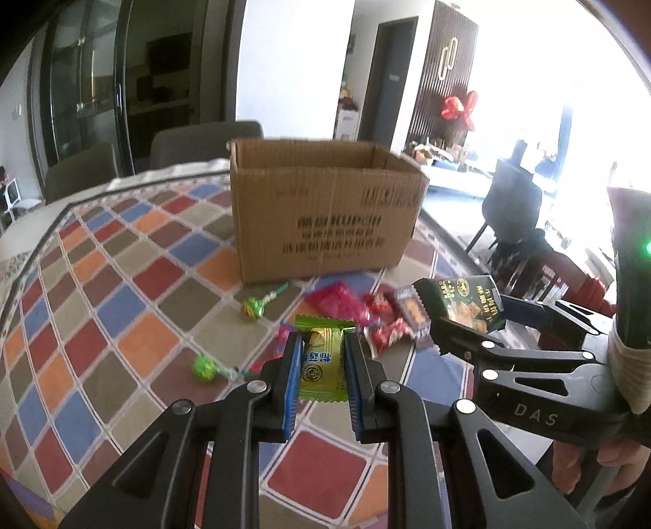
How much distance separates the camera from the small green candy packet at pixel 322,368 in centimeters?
10.8

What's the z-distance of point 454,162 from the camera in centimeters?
222.0

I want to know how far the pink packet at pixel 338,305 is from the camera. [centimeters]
29.1

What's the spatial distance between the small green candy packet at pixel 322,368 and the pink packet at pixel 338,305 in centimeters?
18.4

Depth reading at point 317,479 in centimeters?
16.3

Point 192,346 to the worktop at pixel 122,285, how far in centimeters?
16.6

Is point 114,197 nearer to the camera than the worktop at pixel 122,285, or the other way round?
worktop at pixel 122,285

